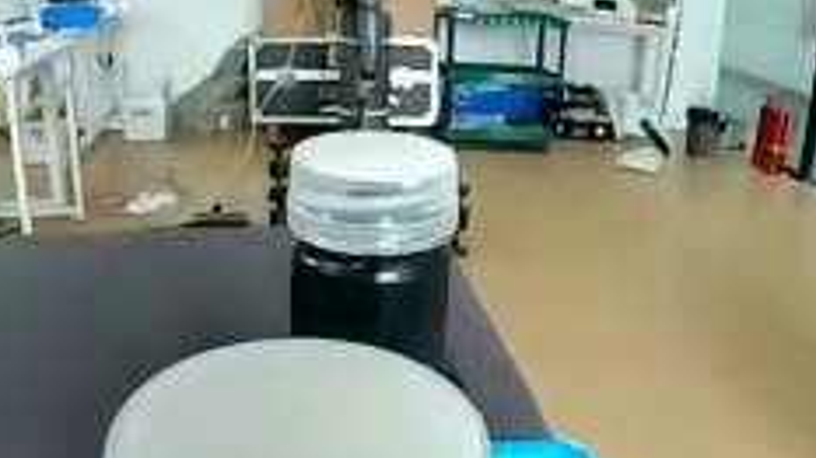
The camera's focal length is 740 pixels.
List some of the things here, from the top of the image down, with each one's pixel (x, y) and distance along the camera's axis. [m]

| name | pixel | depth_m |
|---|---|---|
| white storage bin | [145, 120] | 3.935 |
| red fire extinguisher | [772, 120] | 3.641 |

